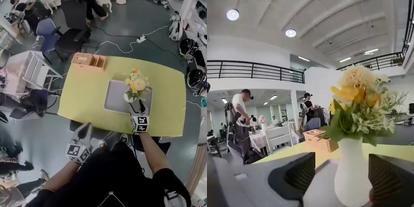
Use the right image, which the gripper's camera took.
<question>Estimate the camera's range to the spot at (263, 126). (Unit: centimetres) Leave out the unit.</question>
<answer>134.3</answer>
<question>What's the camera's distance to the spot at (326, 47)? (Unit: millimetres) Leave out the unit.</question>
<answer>5700</answer>
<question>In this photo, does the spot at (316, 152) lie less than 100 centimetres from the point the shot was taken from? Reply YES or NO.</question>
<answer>YES</answer>
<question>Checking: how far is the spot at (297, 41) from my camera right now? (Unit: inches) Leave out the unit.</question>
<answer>206.4</answer>
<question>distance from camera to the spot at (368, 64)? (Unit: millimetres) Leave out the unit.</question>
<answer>3953</answer>
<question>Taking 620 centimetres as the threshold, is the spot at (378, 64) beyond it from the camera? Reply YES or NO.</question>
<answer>NO</answer>
